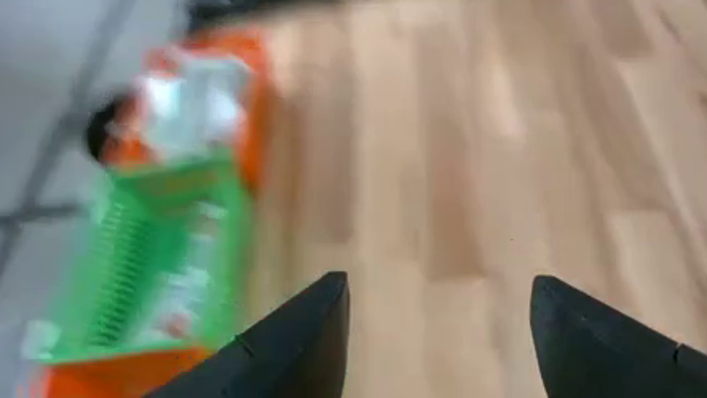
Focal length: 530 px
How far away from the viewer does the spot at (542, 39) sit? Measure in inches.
Looks like 17.9 in.

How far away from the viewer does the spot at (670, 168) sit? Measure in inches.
Looks like 13.4 in.

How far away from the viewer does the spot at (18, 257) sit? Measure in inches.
Looks like 72.2 in.

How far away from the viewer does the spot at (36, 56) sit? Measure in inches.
Looks like 105.8 in.

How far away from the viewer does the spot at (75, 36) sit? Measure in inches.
Looks like 105.6 in.

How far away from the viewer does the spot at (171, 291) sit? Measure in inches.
Looks like 15.7 in.

